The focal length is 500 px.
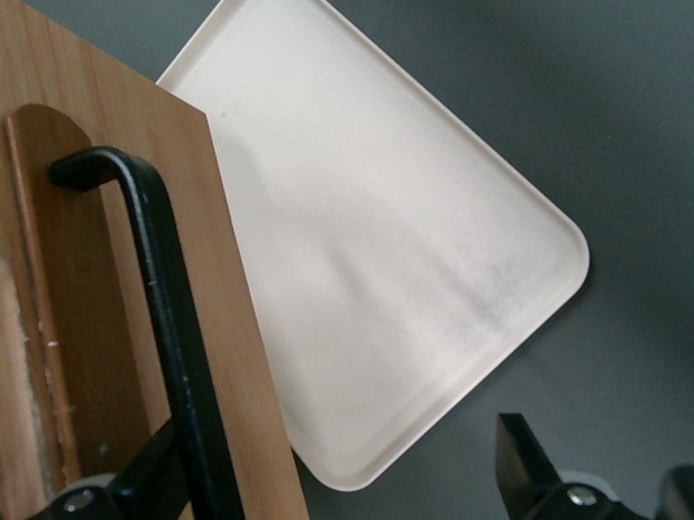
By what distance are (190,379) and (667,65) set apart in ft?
1.169

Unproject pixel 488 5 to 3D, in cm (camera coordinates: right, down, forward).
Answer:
(10.6, -19.1, 36.3)

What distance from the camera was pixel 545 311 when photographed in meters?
0.340

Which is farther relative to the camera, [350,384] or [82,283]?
[350,384]

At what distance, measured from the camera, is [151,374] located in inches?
6.61

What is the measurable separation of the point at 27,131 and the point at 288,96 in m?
0.286

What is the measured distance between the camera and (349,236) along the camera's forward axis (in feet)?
1.301

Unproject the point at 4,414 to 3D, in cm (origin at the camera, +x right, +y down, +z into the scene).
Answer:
(-8.5, 3.9, 12.9)

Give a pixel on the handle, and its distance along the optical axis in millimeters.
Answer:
(167,315), 132 millimeters

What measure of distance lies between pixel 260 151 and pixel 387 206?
125 mm

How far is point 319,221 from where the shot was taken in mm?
407

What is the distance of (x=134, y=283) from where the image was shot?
0.176 metres

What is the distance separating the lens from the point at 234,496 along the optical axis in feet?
0.420

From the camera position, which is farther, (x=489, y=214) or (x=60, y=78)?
(x=489, y=214)

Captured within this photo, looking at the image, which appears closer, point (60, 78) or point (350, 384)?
point (60, 78)

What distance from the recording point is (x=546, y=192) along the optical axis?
345 millimetres

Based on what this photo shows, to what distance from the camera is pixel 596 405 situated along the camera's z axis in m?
0.329

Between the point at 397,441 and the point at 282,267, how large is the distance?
16.4 cm
